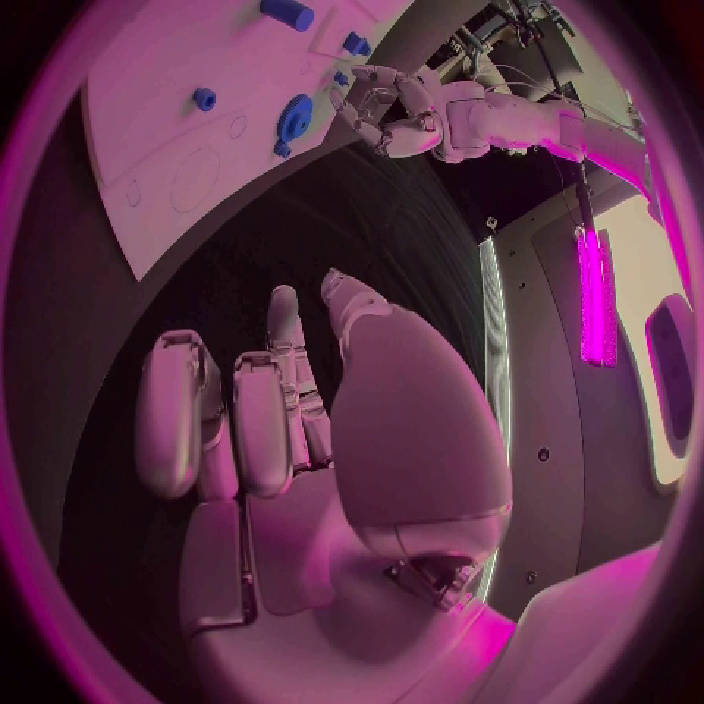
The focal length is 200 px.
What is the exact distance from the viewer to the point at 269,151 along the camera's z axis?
0.804ft

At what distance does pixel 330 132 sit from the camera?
401mm

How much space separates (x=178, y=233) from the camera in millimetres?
186

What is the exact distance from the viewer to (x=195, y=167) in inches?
5.75
